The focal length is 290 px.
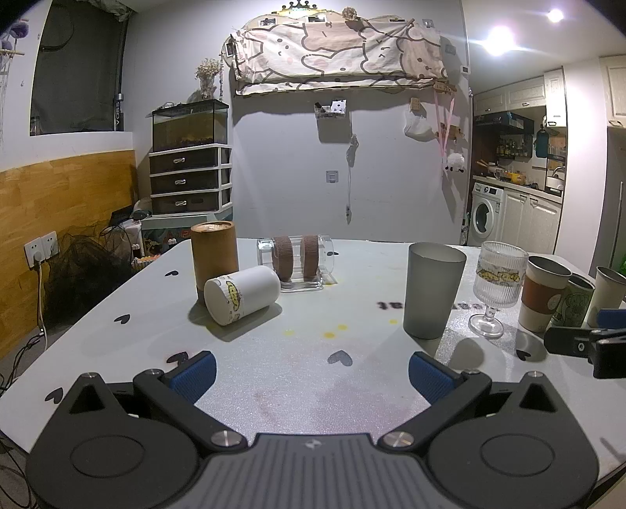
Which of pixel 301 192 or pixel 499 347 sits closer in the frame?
pixel 499 347

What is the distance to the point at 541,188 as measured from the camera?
7.023 feet

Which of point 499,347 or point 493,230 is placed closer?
point 499,347

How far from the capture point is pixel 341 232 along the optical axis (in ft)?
4.462

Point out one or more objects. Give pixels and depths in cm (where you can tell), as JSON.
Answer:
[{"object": "clear glass mug", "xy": [297, 260]}, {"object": "white cup", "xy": [243, 294], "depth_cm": 37.2}, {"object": "brown bamboo cup", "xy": [214, 260], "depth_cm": 40.3}, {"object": "white table", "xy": [313, 376], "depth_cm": 30.1}]

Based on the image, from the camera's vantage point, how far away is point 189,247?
0.705m

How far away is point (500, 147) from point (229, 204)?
3401 mm

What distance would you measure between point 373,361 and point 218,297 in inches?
8.23

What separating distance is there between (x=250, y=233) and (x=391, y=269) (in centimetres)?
95.0

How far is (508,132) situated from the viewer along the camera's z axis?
2484 mm

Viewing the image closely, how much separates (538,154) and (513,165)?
506mm

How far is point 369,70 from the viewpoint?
39.00 inches

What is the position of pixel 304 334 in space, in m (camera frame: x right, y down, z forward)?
(-0.010, 0.063, 0.374)

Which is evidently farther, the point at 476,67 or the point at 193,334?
the point at 476,67

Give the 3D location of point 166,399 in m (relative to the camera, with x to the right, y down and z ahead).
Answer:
(-0.043, 0.034, 0.074)

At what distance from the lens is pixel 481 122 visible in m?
2.583

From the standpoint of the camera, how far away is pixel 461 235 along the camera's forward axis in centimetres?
132.7

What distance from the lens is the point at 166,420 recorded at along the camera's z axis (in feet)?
0.231
